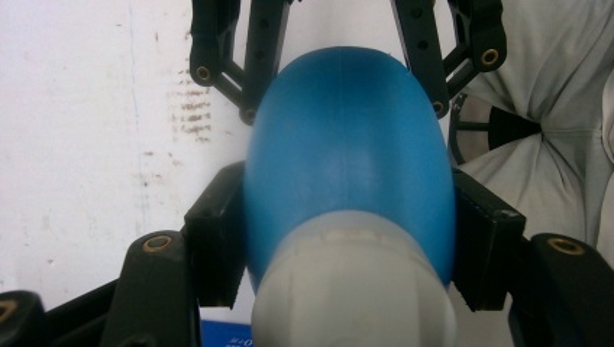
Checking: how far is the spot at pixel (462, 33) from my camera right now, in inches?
4.0
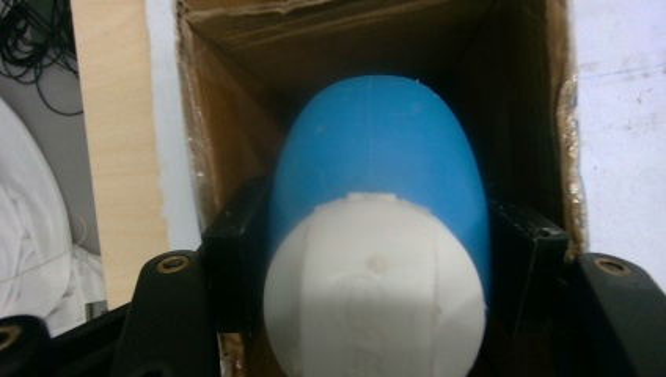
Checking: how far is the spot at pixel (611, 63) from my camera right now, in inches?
8.8
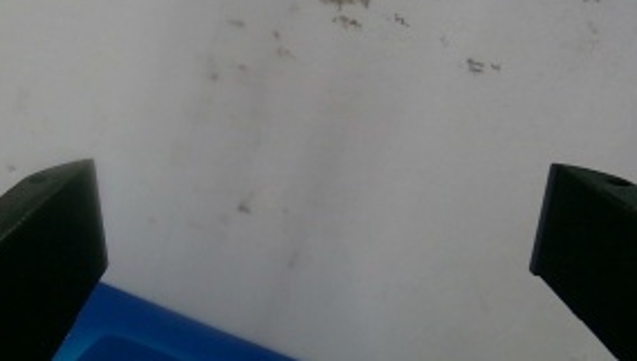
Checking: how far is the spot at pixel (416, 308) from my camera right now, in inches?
10.9
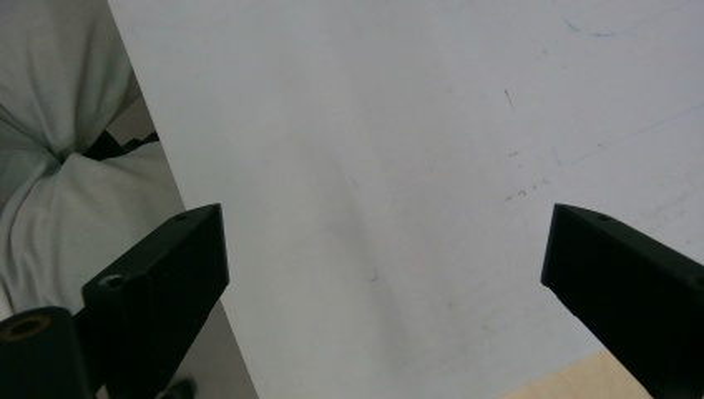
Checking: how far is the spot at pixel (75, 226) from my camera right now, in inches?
13.9
